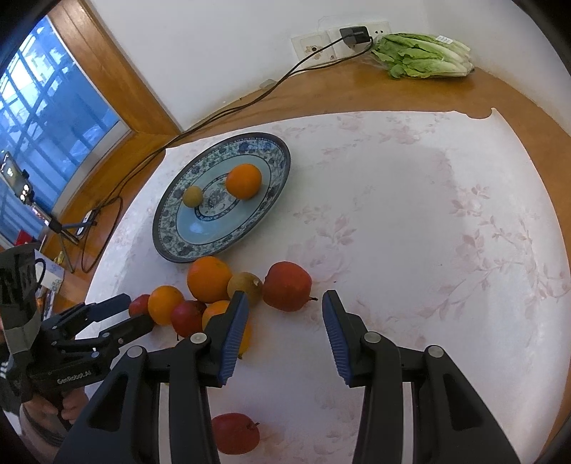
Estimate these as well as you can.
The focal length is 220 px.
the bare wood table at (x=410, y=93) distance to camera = 24 centimeters
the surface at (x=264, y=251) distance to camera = 18 centimeters
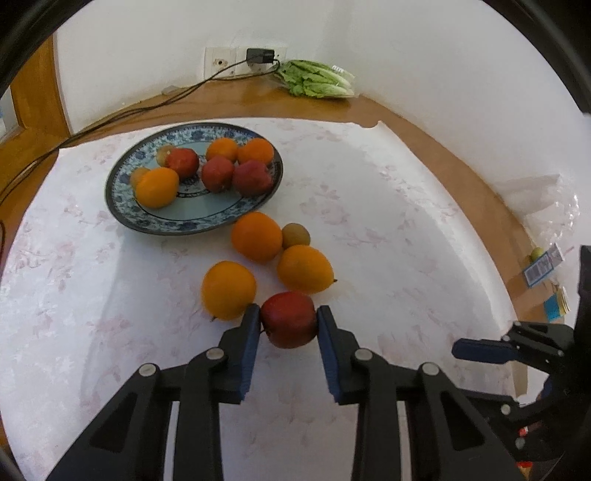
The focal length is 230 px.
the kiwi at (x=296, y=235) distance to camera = 16 centimeters
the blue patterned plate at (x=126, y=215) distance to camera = 15 centimeters
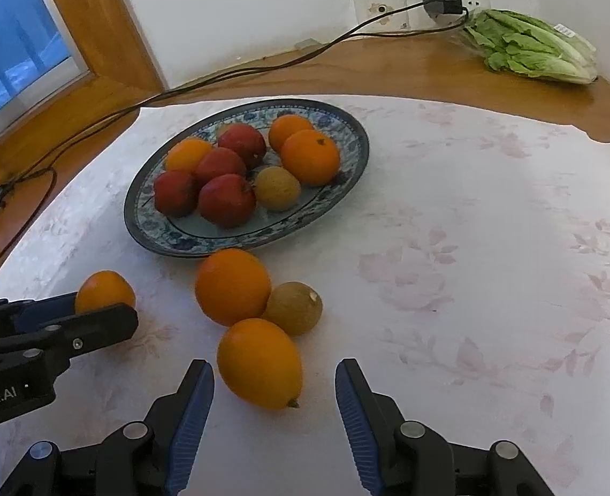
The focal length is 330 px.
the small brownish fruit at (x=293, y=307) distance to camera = 14 centimeters
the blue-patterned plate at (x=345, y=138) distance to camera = 22 centimeters
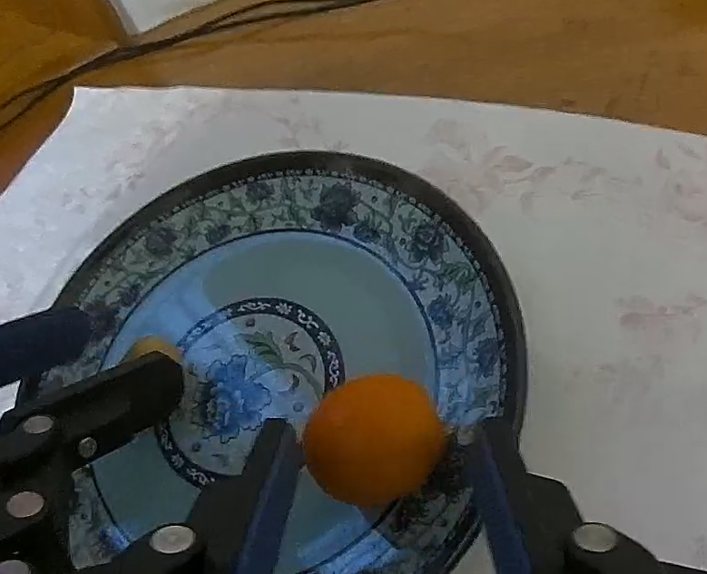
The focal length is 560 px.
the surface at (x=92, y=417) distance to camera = 12 centimeters
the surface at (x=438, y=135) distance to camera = 23 centimeters
